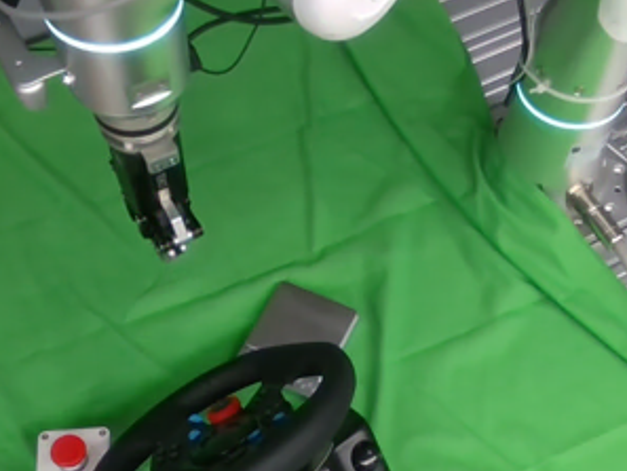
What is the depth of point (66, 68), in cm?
71.7
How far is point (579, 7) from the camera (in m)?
0.947
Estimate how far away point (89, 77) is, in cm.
70.5
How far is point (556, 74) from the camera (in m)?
1.021
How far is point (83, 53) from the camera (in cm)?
69.3
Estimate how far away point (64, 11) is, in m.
0.655
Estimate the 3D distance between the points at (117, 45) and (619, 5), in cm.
49.3
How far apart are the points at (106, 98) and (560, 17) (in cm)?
49.7
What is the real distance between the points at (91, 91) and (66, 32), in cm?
5.4
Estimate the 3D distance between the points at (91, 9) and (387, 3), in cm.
19.7
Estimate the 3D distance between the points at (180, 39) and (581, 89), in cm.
48.8
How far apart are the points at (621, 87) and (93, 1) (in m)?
0.618
